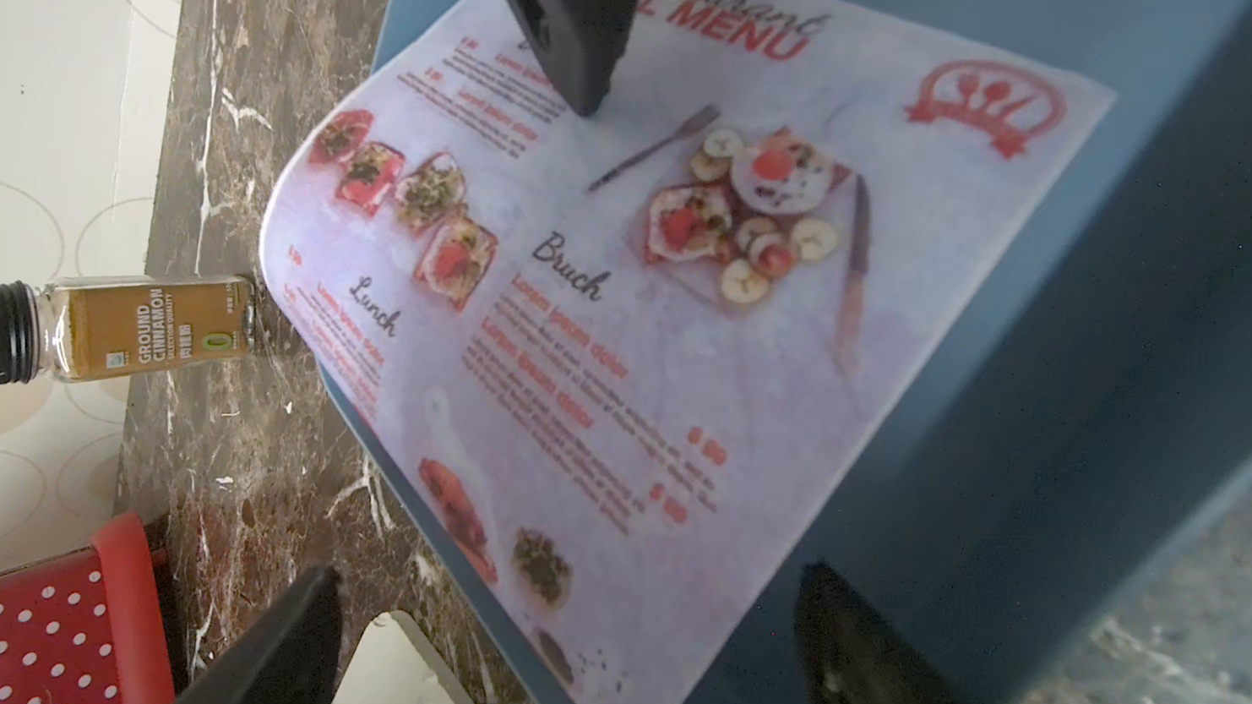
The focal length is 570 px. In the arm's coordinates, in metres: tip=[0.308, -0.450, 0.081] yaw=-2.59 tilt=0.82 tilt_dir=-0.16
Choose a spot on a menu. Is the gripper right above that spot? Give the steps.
Menu: pixel (622, 313)
Going straight down, the gripper lands at: (568, 597)
Gap right in the picture: about 0.006 m
Gap up in the picture: about 0.044 m
Picture right, in the arm's axes = (cos(yaw), sin(yaw)) = (cos(-2.59), sin(-2.59)) = (-0.852, -0.524)
Picture up, in the arm's axes = (-sin(yaw), cos(yaw)) = (0.524, -0.852)
Move = gap right * picture right + gap up * picture up = 0.006 * (-0.852, -0.524) + 0.044 * (0.524, -0.852) = (0.018, -0.041) m
Target = tip + move = (0.308, -0.450) + (0.018, -0.041) = (0.326, -0.491) m
Length of the move = sqrt(0.018^2 + (-0.041)^2) = 0.045 m
Lined up (within 0.02 m)? 0.045 >= 0.02, so no
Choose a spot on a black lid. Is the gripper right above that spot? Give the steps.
Black lid: pixel (8, 356)
Going straight down, the gripper lands at: (568, 597)
Gap right in the picture: about -0.279 m
Gap up in the picture: about 0.024 m
Picture right, in the arm's axes = (cos(yaw), sin(yaw)) = (cos(-2.59), sin(-2.59)) = (-0.852, -0.524)
Picture up, in the arm's axes = (-sin(yaw), cos(yaw)) = (0.524, -0.852)
Move = gap right * picture right + gap up * picture up = -0.279 * (-0.852, -0.524) + 0.024 * (0.524, -0.852) = (0.250, 0.126) m
Target = tip + move = (0.308, -0.450) + (0.250, 0.126) = (0.558, -0.324) m
Length of the move = sqrt(0.250^2 + 0.126^2) = 0.280 m
Lined up (within 0.02 m)? 0.280 >= 0.02, so no
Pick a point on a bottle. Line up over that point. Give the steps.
Bottle: pixel (81, 328)
Going straight down, the gripper lands at: (568, 597)
Gap right in the picture: about -0.273 m
Gap up in the picture: about 0.034 m
Picture right, in the arm's axes = (cos(yaw), sin(yaw)) = (cos(-2.59), sin(-2.59)) = (-0.852, -0.524)
Picture up, in the arm's axes = (-sin(yaw), cos(yaw)) = (0.524, -0.852)
Move = gap right * picture right + gap up * picture up = -0.273 * (-0.852, -0.524) + 0.034 * (0.524, -0.852) = (0.250, 0.114) m
Target = tip + move = (0.308, -0.450) + (0.250, 0.114) = (0.558, -0.336) m
Length of the move = sqrt(0.250^2 + 0.114^2) = 0.275 m
Already lined up (within 0.02 m)? 0.275 >= 0.02, so no
